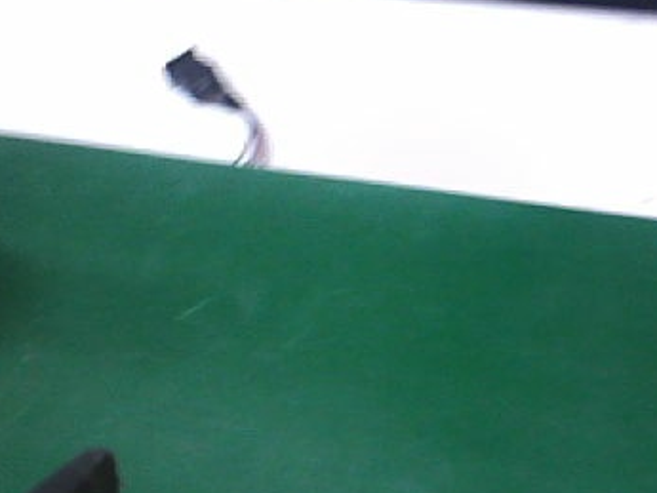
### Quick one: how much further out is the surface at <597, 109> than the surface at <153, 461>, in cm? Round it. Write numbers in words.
Thirteen centimetres.

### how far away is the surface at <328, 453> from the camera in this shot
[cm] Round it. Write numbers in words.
Twenty-eight centimetres.

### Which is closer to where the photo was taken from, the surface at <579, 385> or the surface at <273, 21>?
The surface at <579, 385>.

